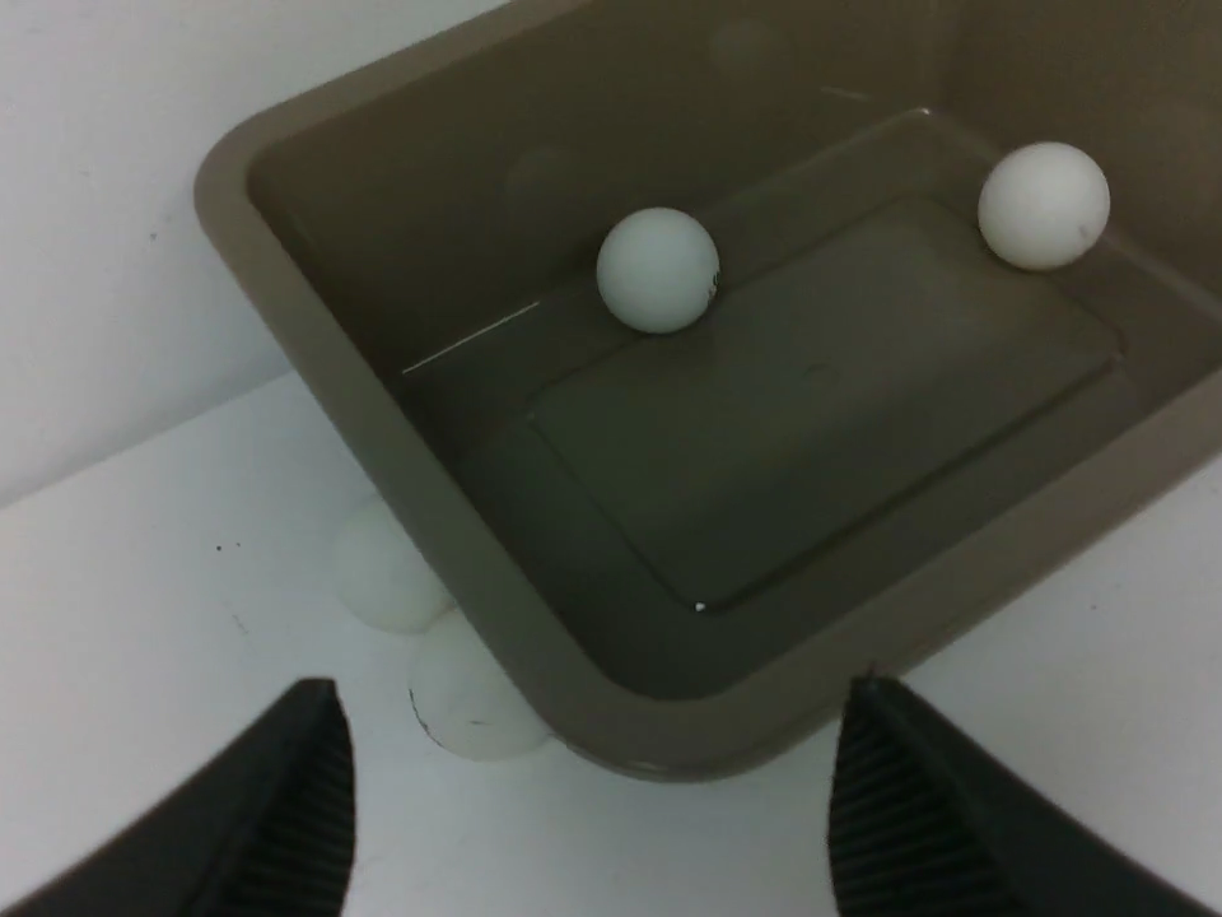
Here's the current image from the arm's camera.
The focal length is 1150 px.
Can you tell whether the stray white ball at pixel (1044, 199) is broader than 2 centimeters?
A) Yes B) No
A
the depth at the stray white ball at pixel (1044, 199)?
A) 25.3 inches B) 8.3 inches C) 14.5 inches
C
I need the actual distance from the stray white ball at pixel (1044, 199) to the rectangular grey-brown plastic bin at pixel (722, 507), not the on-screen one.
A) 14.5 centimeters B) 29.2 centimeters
A
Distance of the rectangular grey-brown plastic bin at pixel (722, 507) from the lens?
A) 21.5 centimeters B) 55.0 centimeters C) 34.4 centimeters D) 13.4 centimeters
C
